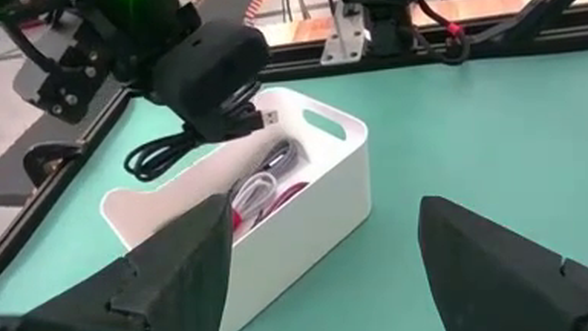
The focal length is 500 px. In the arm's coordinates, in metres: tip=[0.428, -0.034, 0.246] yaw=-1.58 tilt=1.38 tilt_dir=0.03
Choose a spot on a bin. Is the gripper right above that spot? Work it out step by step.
Bin: at (317, 193)
Spot straight below the gripper: below the picture
Error right in the picture: about -0.018 m
Error up in the picture: about 0.203 m
Picture right, in the arm's axes = (cos(yaw), sin(yaw)) = (cos(-1.58), sin(-1.58)) = (-0.009, -1.000)
Picture up, in the arm's axes = (-sin(yaw), cos(yaw)) = (1.000, -0.009)
Move = error right * picture right + error up * picture up = -0.018 * (-0.009, -1.000) + 0.203 * (1.000, -0.009) = (0.203, 0.016) m
New position = tip + move = (0.428, -0.034) + (0.203, 0.016) = (0.631, -0.018) m
Distance to move = sqrt(0.203^2 + 0.016^2) = 0.204 m
Lined up (within 0.02 m)? 0.204 >= 0.02, so no
